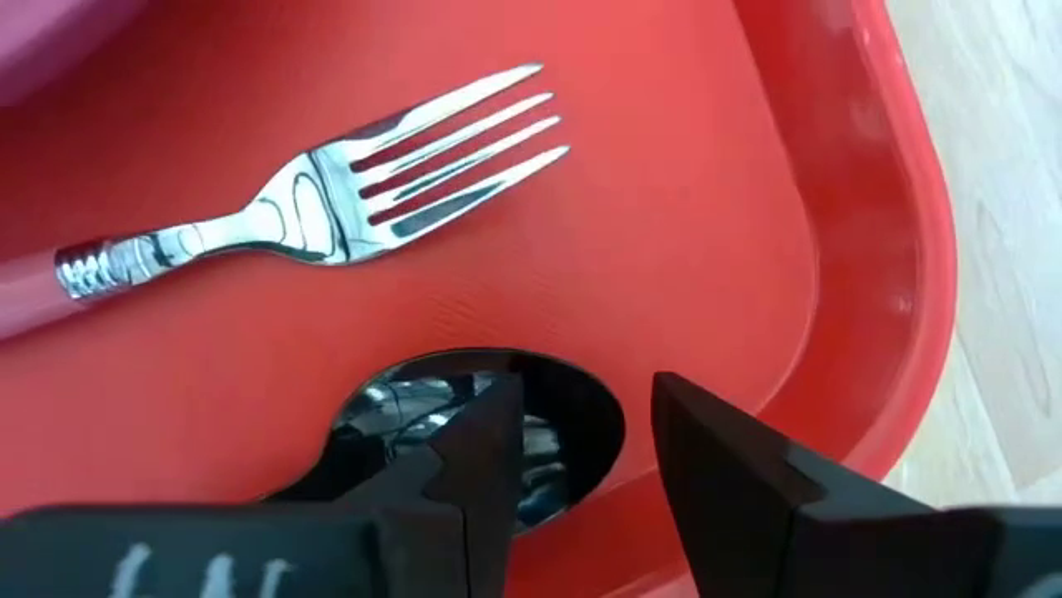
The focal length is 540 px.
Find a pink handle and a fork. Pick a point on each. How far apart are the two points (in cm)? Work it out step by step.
Pink handle: at (38, 304), depth ≈ 10.4 cm
Fork: at (304, 218), depth ≈ 11.6 cm
Gap in the image plane ≈ 5.1 cm
Depth gap = 11.6 - 10.4 = 1.2 cm
Total distance = √(gap in the image plane² + depth gap²) = √(5.1² + 1.2²) = 5.2 cm
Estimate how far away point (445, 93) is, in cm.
12.5
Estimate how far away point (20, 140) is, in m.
0.11
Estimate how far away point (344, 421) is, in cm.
11.8
